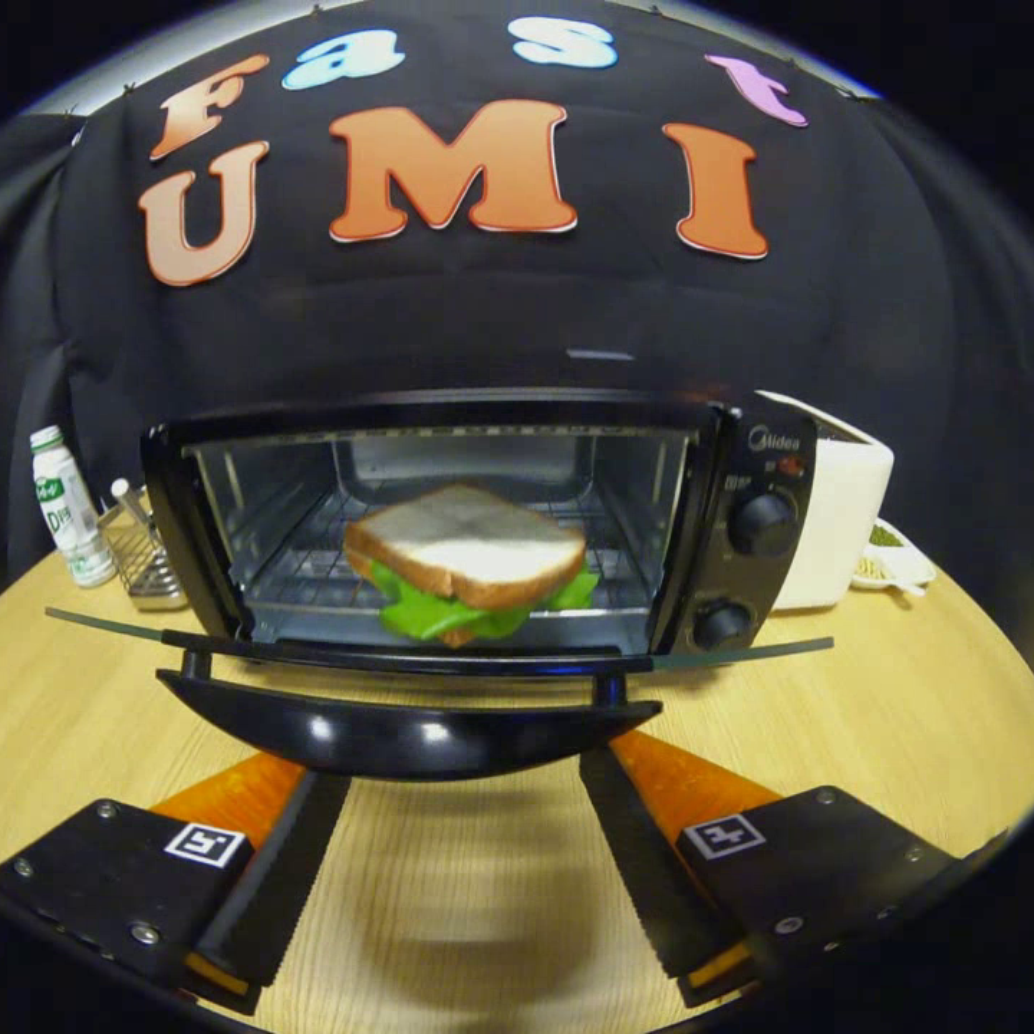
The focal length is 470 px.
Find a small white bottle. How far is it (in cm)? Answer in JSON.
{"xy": [63, 497], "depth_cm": 33.1}
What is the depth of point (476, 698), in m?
0.262
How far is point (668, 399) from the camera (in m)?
0.168
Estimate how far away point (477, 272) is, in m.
0.530
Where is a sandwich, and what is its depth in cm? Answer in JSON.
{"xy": [473, 562], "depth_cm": 20.4}
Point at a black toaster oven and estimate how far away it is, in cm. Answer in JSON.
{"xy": [275, 490], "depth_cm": 28.7}
